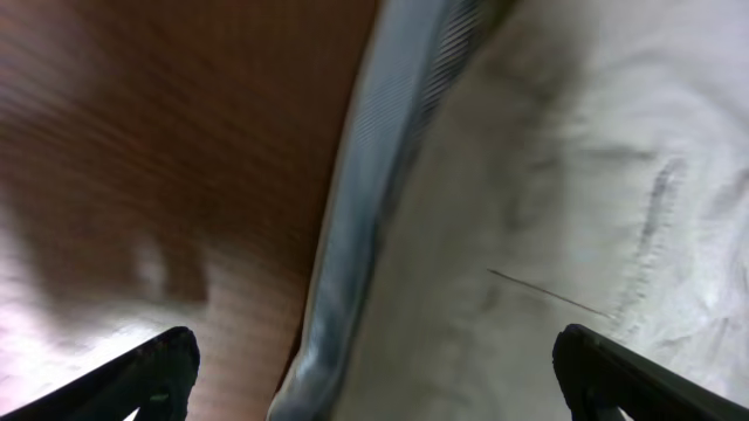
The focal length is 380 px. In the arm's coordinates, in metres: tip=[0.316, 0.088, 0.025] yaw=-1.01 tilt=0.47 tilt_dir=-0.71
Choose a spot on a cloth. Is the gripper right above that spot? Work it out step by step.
Cloth: pixel (570, 216)
Spot straight below the gripper: (327, 280)
Error right in the image: about 0.113 m
Error up in the image: about 0.006 m
Image right, in the arm's axes = (cos(yaw), sin(yaw)) = (cos(-1.01), sin(-1.01)) = (0.532, -0.847)
Image up, in the arm's axes = (-sin(yaw), cos(yaw)) = (0.847, 0.532)
Move = error right * image right + error up * image up = 0.113 * (0.532, -0.847) + 0.006 * (0.847, 0.532) = (0.065, -0.093) m
Goal = tip + move = (0.316, 0.088) + (0.065, -0.093) = (0.381, -0.005) m
Length of the move = sqrt(0.065^2 + (-0.093)^2) = 0.113 m
Lined up (within 0.02 m)? 0.113 >= 0.02, so no
